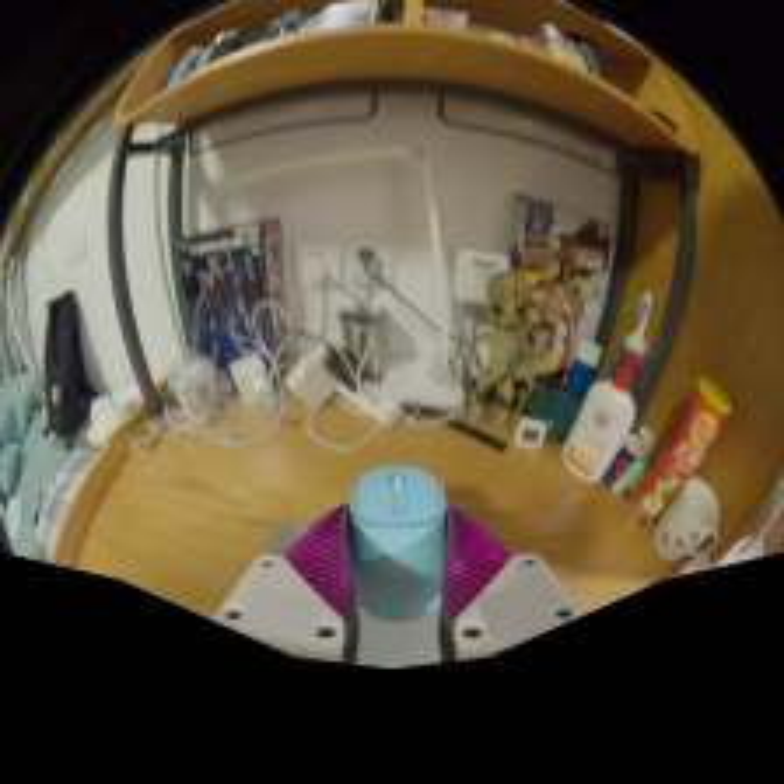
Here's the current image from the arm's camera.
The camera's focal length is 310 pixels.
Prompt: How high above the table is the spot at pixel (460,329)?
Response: about 9.4 cm

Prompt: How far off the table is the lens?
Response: about 31.4 cm

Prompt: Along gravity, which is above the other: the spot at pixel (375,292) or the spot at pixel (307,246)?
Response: the spot at pixel (307,246)

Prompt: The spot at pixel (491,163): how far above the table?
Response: about 41.8 cm

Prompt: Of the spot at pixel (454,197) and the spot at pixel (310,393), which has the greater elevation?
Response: the spot at pixel (454,197)

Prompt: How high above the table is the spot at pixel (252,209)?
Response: about 33.1 cm

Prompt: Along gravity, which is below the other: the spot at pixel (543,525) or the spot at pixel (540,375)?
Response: the spot at pixel (543,525)

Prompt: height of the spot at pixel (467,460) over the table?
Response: about 0.0 cm

